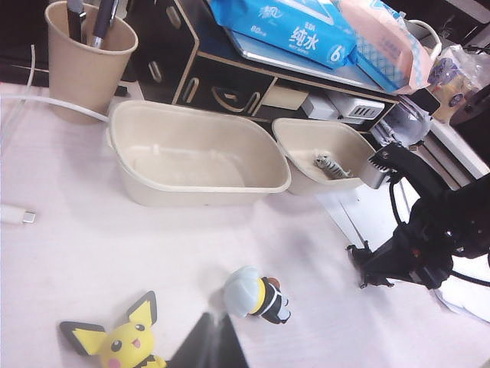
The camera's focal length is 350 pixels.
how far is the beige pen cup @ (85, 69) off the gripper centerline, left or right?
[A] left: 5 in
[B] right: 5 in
A
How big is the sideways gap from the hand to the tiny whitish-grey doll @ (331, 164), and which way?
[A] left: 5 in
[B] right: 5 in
B
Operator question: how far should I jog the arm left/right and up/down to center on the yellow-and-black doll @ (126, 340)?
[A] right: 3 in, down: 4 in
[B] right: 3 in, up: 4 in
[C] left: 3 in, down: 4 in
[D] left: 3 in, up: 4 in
C
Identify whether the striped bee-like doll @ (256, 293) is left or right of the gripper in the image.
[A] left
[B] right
B
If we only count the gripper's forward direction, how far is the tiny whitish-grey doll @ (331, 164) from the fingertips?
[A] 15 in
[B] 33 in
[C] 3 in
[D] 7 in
A
